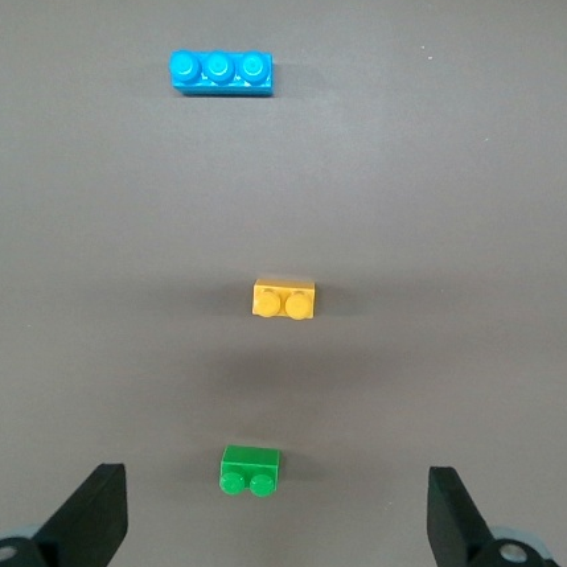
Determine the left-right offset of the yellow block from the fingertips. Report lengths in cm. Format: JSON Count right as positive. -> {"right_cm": -2.9}
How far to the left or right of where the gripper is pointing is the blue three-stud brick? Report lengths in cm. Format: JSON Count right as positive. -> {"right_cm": -7.7}
